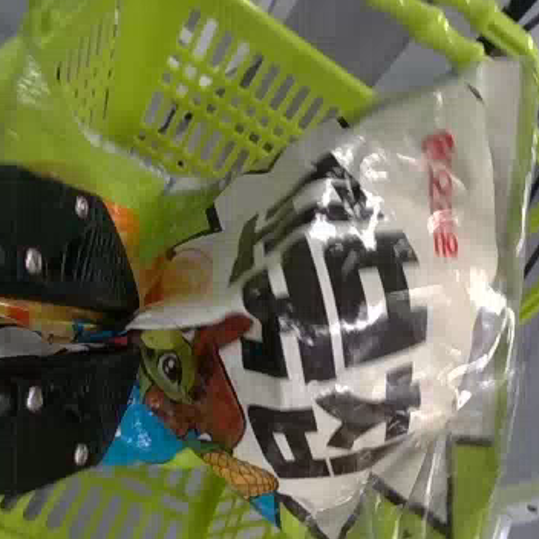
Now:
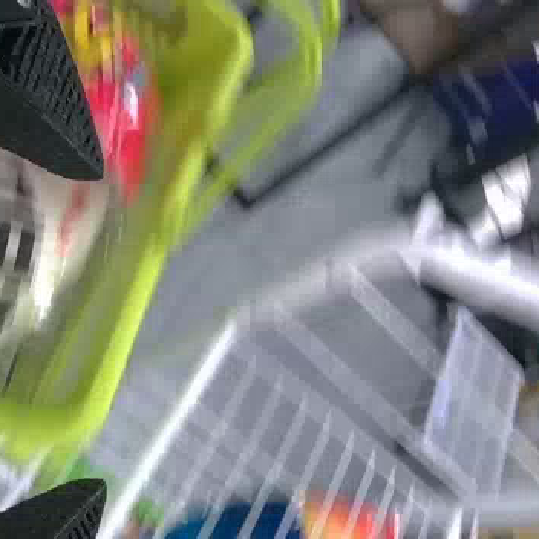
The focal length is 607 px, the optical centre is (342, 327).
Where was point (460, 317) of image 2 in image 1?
out of view
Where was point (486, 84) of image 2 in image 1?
out of view
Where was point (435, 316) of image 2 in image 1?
out of view
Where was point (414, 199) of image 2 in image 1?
out of view
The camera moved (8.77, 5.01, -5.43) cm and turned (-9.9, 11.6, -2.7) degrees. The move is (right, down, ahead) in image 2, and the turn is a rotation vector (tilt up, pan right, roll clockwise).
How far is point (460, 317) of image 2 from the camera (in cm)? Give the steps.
Same point in image 1: out of view, so can't triangulate
Depth: about 206.4 cm
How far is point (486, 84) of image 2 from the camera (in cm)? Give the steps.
Same point in image 1: out of view, so can't triangulate
Depth: about 235.6 cm
